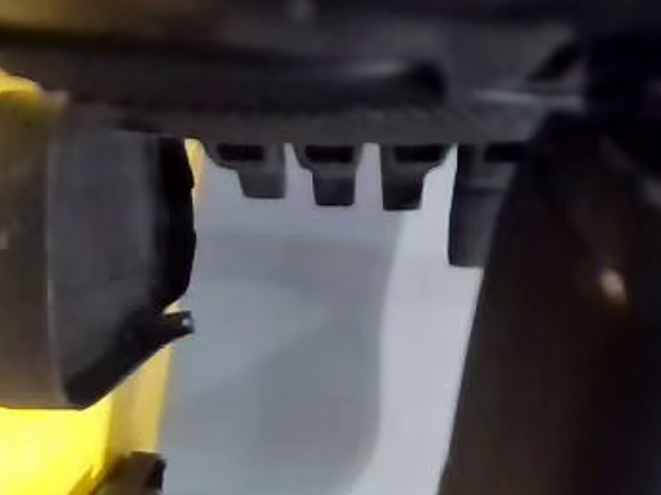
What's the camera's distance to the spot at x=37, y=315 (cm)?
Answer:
21 cm
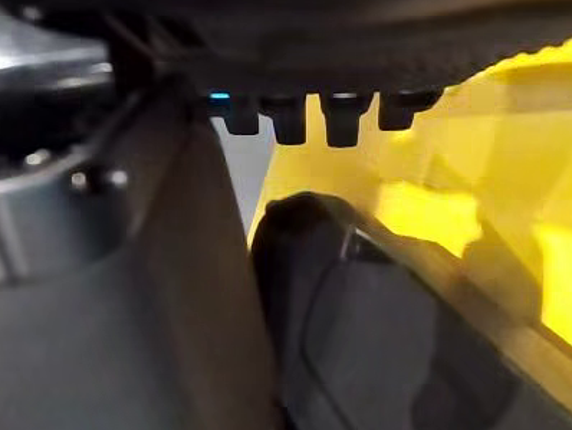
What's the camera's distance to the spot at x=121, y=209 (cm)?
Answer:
5 cm
